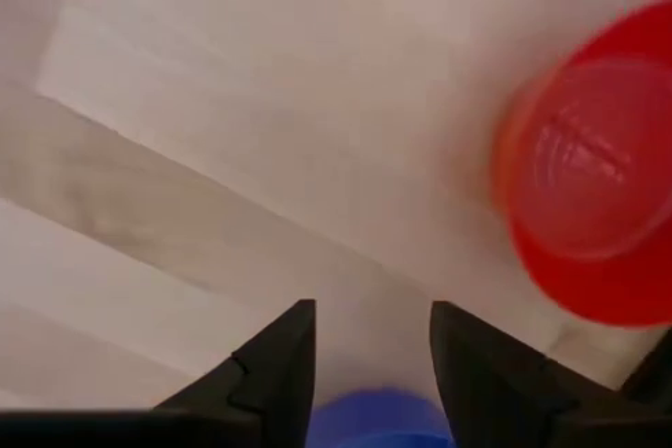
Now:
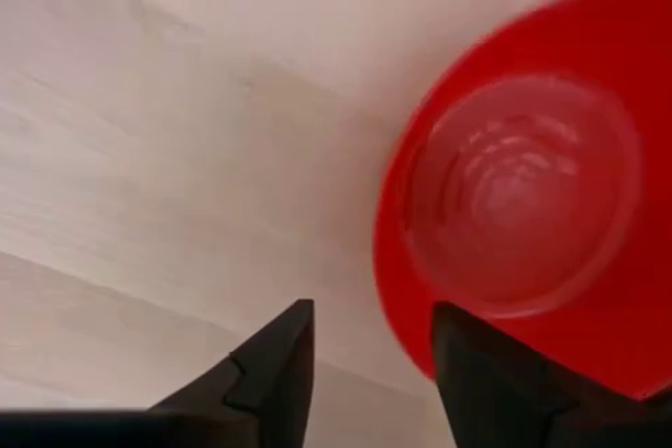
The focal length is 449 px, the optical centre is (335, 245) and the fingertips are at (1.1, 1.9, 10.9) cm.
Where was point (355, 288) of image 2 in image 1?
[453, 217]
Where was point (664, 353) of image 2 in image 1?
out of view
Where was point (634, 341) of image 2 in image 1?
out of view
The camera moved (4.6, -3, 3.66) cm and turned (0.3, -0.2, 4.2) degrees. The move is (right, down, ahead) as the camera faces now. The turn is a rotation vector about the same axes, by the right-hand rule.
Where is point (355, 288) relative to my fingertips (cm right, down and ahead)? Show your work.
In image 1: (453, 217)
Lens distortion: small
With the camera's turn undone = (453, 217) rotated by (-0.3, 0.2, -4.2) degrees = (452, 211)
Disparity in x = 452 - 355 = 97 px
Pixels from centre = 452 - 335 = 117 px
Depth = (focal length × move right - pixels from centre × move ahead) / disparity = (449 × 4.6 - 117 × 3.66) / 97 = (2065.4 - 428.22) / 97 = 1637.18 / 97 = 16.9 cm
Right of the camera = (x - centre x) × depth / focal length = (355 - 335) × 16.9 / 449 = 0.8 cm
Down from the camera = (y - centre y) × depth / focal length = (288 - 245) × 16.9 / 449 = 1.6 cm
From the fingertips = (right, down, depth) - fingertips = (0.8, 1.6, 16.9) - (1.1, 1.9, 10.9) = (-0.3, -0.3, 6.0) cm
Between the fingers? no
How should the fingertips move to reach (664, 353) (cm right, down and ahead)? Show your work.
In image 1: out of view, so can't triangulate
Estimated depth ≈ 15.1 cm
Right of the camera ≈ 11.2 cm
Down from the camera ≈ 3.7 cm
From the fingertips = (right, down, depth) - fingertips = (11.2, 3.7, 15.1) - (1.1, 1.9, 10.9) = (10.1, 1.8, 4.2) cm
Between the fingers? no
